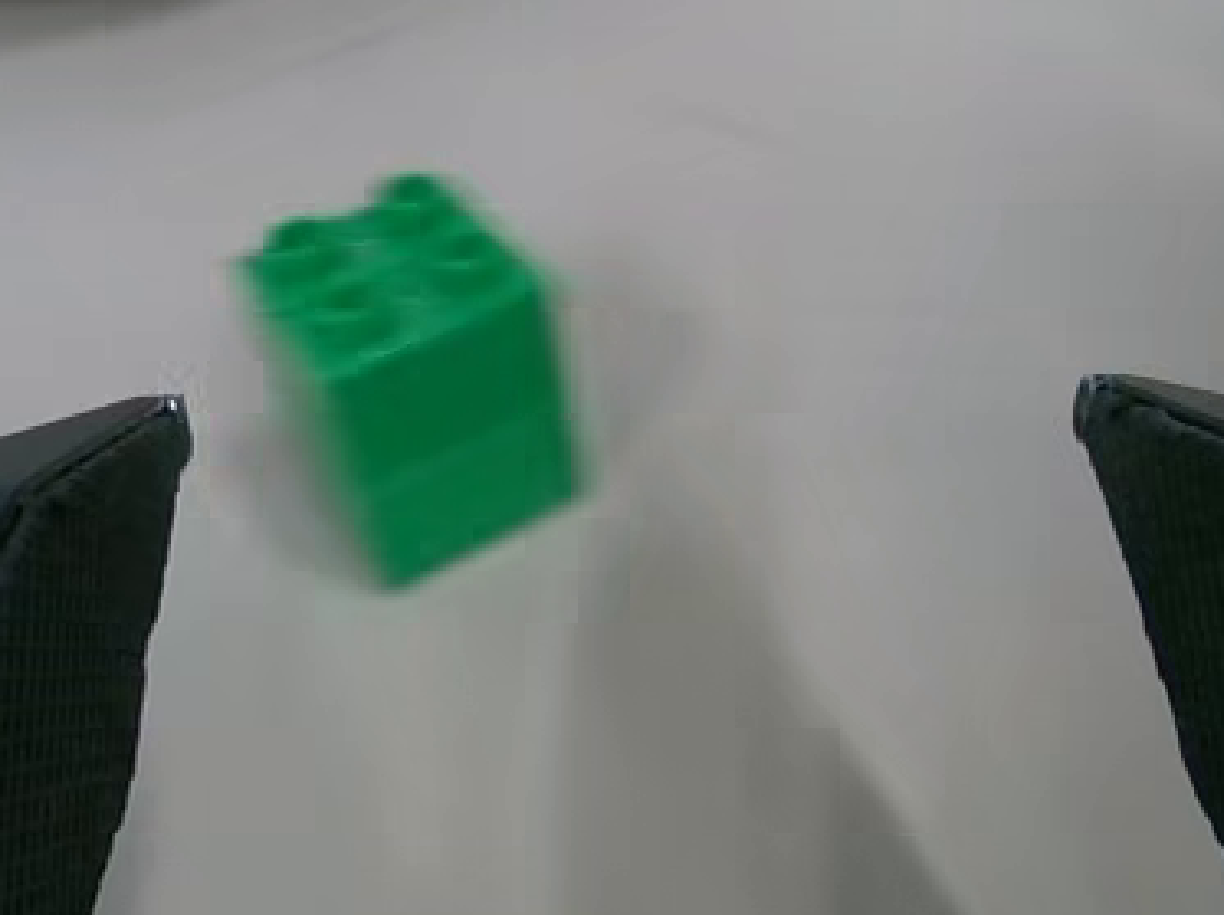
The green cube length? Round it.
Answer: 5 cm.
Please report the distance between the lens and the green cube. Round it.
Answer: 16 cm.
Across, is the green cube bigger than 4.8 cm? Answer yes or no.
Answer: No.
